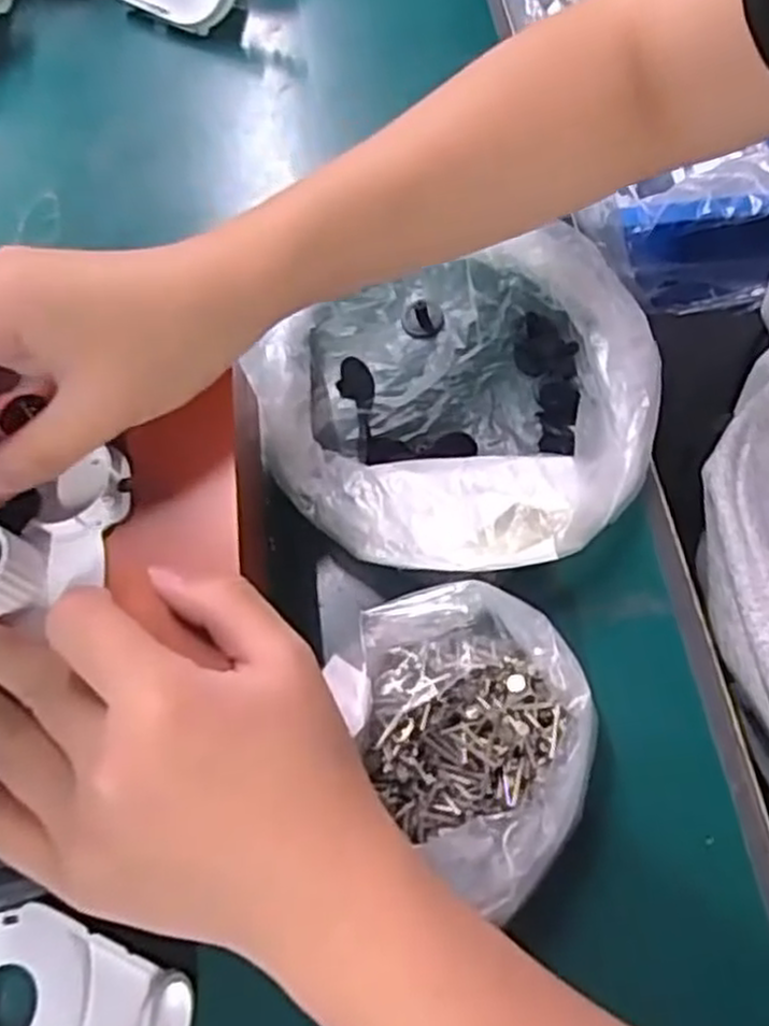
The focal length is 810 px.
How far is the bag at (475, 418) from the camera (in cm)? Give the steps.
Edge pixels: (272, 479), (656, 346)
Real size ≈ 17.8 cm
Apparent size = √((656 − 272)² + (479 − 346)²) = 406 px
Distance from the camera = focal length × real size / apparent size = 810 × 17.8 / 406 = 35.5 cm
